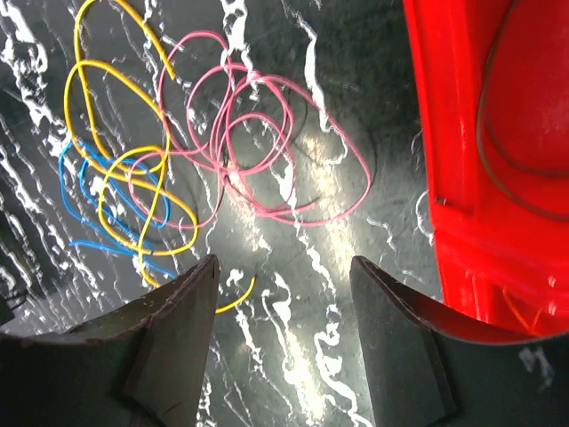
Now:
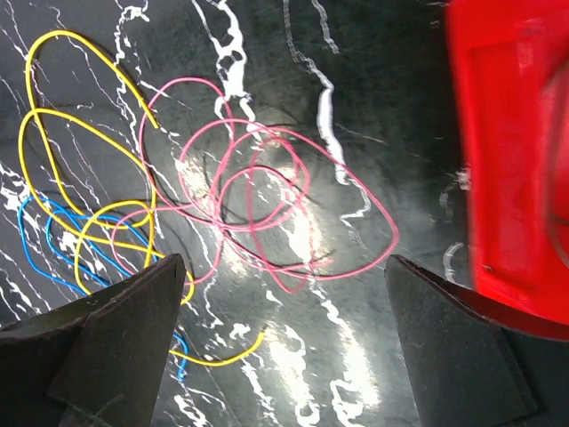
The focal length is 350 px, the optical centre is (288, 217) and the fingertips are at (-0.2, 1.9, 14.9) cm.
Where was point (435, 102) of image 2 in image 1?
[404, 51]
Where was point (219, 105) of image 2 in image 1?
[224, 58]
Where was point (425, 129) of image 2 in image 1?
[395, 77]
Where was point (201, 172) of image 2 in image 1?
[207, 120]
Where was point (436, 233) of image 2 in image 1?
[406, 180]
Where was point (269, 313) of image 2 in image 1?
[261, 260]
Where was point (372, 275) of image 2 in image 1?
[350, 222]
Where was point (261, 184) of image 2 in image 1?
[256, 131]
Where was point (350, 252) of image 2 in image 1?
[331, 198]
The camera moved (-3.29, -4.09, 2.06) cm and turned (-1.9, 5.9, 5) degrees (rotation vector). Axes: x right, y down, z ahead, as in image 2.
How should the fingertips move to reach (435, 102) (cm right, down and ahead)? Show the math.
Same point in image 1: (404, 51)
Lens distortion: small
Corrected for the turn = (404, 51) rotated by (1.9, -5.9, -5) degrees = (352, 33)
Parallax in x = 352 - 435 = -83 px
Pixels from centre = 352 - 288 = 64 px
Depth = (focal length * move right - pixels from centre * move ahead) / parallax = (350 * (-3.29) - 64 * 2.06) / (-83) = (-1151.5 - 131.84) / (-83) = -1283.34 / (-83) = 15.5 cm
Right of the camera = (x - centre x) * depth / focal length = (435 - 288) * 15.5 / 350 = 6.5 cm
Down from the camera = (y - centre y) * depth / focal length = (102 - 217) * 15.5 / 350 = -5.1 cm
Offset = (right, down, depth) - fingertips = (6.5, -5.1, 15.5) - (-0.2, 1.9, 14.9) = (6.7, -7.0, 0.6) cm
Would closing now pinch that exact spot? no
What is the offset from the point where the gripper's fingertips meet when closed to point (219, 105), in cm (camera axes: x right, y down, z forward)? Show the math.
Same point in image 1: (224, 58)
Lens distortion: small
Corrected for the turn = (224, 58) rotated by (1.9, -5.9, -5) degrees = (170, 47)
Parallax in y = 47 - 105 = -58 px
Pixels from centre = 47 - 217 = -170 px
Depth = (focal length * move down - pixels from centre * move ahead) / parallax = (350 * (-4.09) - (-170) * 2.06) / (-58) = (-1431.5 - (-350.2)) / (-58) = -1081.3 / (-58) = 18.6 cm
Right of the camera = (x - centre x) * depth / focal length = (219 - 288) * 18.6 / 350 = -3.7 cm
Down from the camera = (y - centre y) * depth / focal length = (105 - 217) * 18.6 / 350 = -6.0 cm
Offset = (right, down, depth) - fingertips = (-3.7, -6.0, 18.6) - (-0.2, 1.9, 14.9) = (-3.5, -7.9, 3.7) cm
Would closing now pinch that exact spot? no
